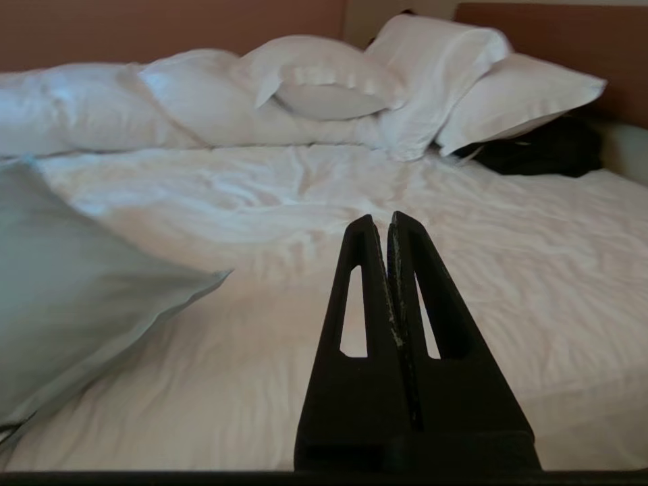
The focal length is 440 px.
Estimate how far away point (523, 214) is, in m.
0.985
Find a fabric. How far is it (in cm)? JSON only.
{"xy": [300, 61], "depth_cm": 123.8}
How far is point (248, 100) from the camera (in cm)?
132.2
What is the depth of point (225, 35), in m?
2.380
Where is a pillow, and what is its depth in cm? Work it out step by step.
Position in the image: (531, 90)
Opposite edges: (440, 131), (569, 69)
Size in pixels = √((569 − 440)² + (131 − 69)²) = 143 px
Real size ≈ 40.3 cm
Depth = focal length × real size / size in pixels = 440 × 40.3 / 143 = 124.0 cm
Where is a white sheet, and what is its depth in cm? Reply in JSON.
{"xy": [624, 292], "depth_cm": 71.8}
